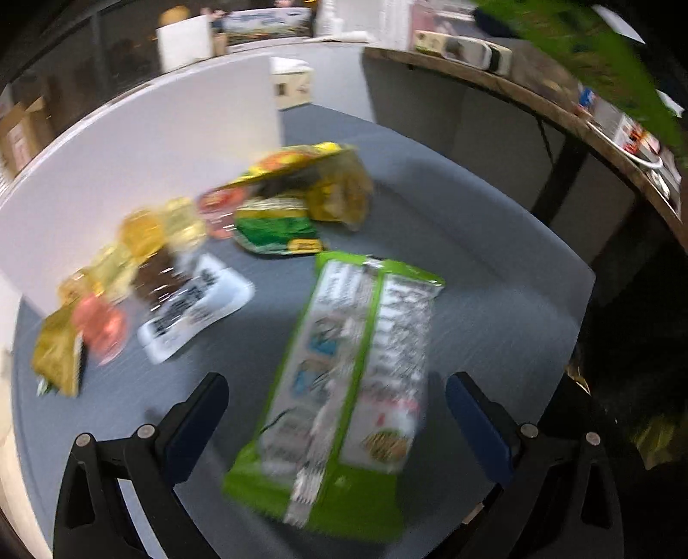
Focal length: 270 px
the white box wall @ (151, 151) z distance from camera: 5.5 in
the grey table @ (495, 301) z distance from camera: 6.1 in
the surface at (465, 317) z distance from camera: 5.8 in
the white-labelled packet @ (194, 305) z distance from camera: 5.6 in
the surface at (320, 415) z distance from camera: 4.6 in
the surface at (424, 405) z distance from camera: 4.7 in
